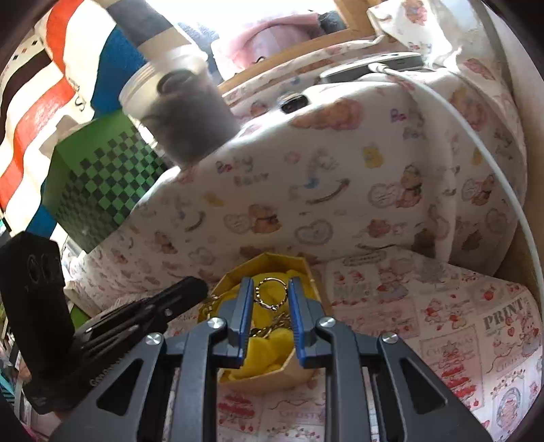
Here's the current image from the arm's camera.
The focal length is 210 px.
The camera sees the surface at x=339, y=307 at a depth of 16.4 centimeters.
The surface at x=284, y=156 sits 13.6 centimeters from the camera.
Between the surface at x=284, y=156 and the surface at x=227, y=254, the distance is 13.2 centimeters.
